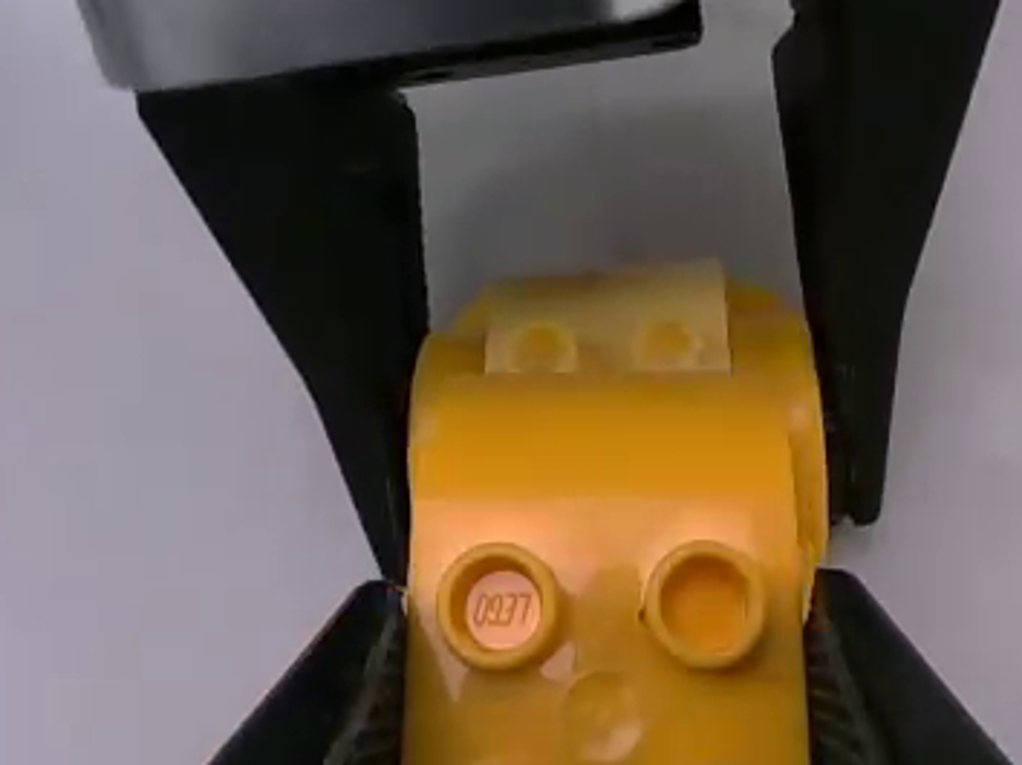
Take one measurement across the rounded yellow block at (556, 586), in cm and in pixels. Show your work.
Actual size ~ 3.2 cm
Edges: (407, 583), (814, 593)
Apparent size = sqrt((814 - 407)**2 + (593 - 583)**2) = 407 px
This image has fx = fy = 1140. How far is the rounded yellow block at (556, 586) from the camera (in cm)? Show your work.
Depth = focal length * actual size / apparent size = 1140 * 3.2 / 407 = 9.0 cm
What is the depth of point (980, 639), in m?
0.16
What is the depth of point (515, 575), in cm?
9.0
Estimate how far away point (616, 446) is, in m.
0.10
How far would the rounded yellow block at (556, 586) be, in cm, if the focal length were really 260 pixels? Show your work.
Depth = focal length * actual size / apparent size = 260 * 3.2 / 407 = 2.0 cm
